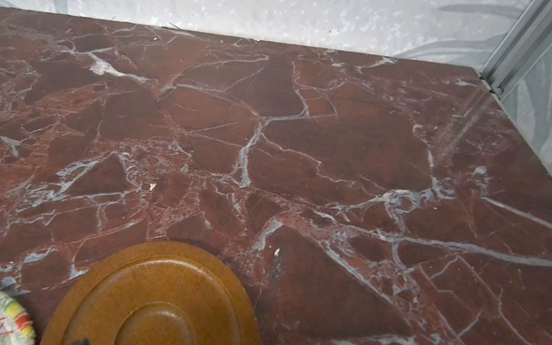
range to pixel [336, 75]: 35.3 cm
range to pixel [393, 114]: 32.2 cm
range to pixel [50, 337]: 12.6 cm
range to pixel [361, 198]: 24.0 cm
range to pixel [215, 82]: 30.5 cm
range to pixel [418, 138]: 30.2 cm
